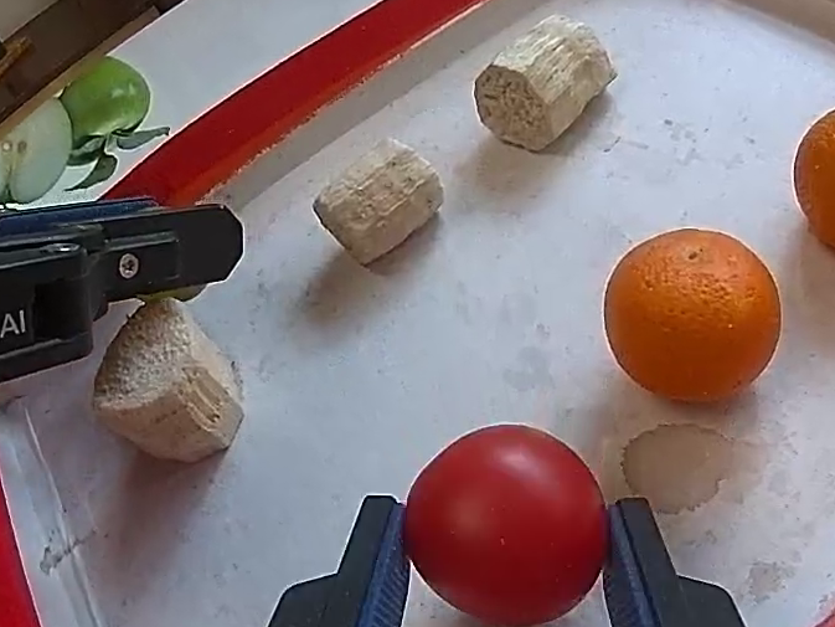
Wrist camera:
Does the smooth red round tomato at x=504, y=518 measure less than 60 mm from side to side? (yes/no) yes
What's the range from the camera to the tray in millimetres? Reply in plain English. That's 231 mm.
